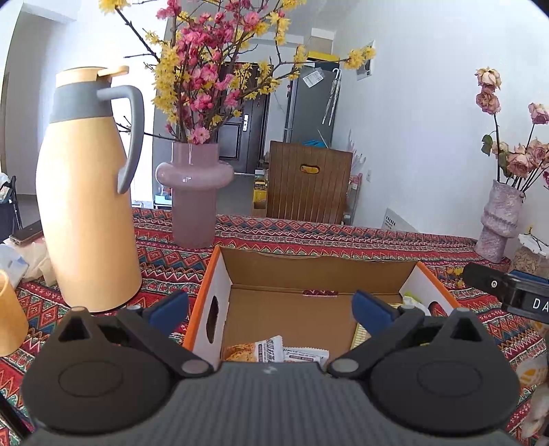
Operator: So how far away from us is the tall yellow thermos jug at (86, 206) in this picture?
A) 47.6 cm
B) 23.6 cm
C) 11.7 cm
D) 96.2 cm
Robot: B
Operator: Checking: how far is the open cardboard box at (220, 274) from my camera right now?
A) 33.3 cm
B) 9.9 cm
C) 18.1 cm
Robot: A
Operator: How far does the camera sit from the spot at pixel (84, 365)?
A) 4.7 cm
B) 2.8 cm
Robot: A
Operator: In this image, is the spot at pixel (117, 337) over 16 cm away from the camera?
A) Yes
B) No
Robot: B
